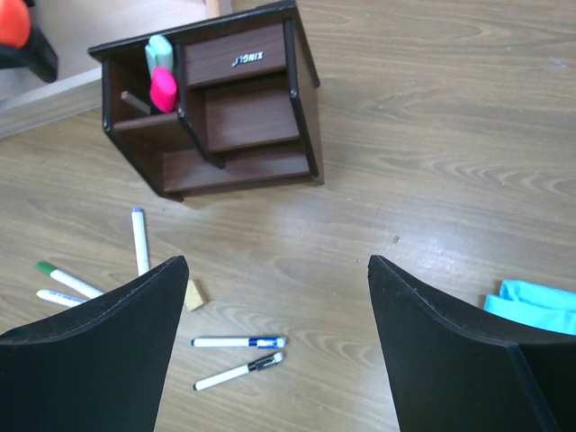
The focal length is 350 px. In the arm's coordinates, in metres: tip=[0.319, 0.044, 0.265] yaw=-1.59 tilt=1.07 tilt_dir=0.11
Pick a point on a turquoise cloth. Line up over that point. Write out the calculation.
Turquoise cloth: pixel (533, 305)
Where the gripper would land: (335, 276)
Gap right in the picture ≈ 0.184 m
Gap up in the picture ≈ -0.029 m
Picture right, in the arm's axes = (cos(yaw), sin(yaw)) = (cos(-1.59), sin(-1.59)) = (-0.019, -1.000)
Picture up, in the arm's axes = (-sin(yaw), cos(yaw)) = (1.000, -0.019)
Move = gap right * picture right + gap up * picture up = 0.184 * (-0.019, -1.000) + (-0.029) * (1.000, -0.019) = (-0.032, -0.183) m
Goal = tip + move = (0.319, 0.044) + (-0.032, -0.183) = (0.287, -0.139) m
Length of the move = sqrt((-0.032)^2 + (-0.183)^2) = 0.186 m
Lined up before the move (within 0.02 m)? 0.186 >= 0.02, so no
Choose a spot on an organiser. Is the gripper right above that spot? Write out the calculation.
Organiser: pixel (243, 128)
Where the gripper would land: (335, 276)
Gap right in the picture ≈ -0.076 m
Gap up in the picture ≈ 0.141 m
Picture right, in the arm's axes = (cos(yaw), sin(yaw)) = (cos(-1.59), sin(-1.59)) = (-0.019, -1.000)
Picture up, in the arm's axes = (-sin(yaw), cos(yaw)) = (1.000, -0.019)
Move = gap right * picture right + gap up * picture up = -0.076 * (-0.019, -1.000) + 0.141 * (1.000, -0.019) = (0.142, 0.073) m
Goal = tip + move = (0.319, 0.044) + (0.142, 0.073) = (0.461, 0.117) m
Length of the move = sqrt(0.142^2 + 0.073^2) = 0.160 m
Lined up (within 0.02 m)? 0.160 >= 0.02, so no
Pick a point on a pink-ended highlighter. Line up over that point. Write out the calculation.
Pink-ended highlighter: pixel (165, 89)
Where the gripper would land: (335, 276)
Gap right in the picture ≈ -0.123 m
Gap up in the picture ≈ 0.153 m
Picture right, in the arm's axes = (cos(yaw), sin(yaw)) = (cos(-1.59), sin(-1.59)) = (-0.019, -1.000)
Picture up, in the arm's axes = (-sin(yaw), cos(yaw)) = (1.000, -0.019)
Move = gap right * picture right + gap up * picture up = -0.123 * (-0.019, -1.000) + 0.153 * (1.000, -0.019) = (0.155, 0.120) m
Goal = tip + move = (0.319, 0.044) + (0.155, 0.120) = (0.474, 0.164) m
Length of the move = sqrt(0.155^2 + 0.120^2) = 0.196 m
Lined up before the move (within 0.02 m)? 0.196 >= 0.02, so no
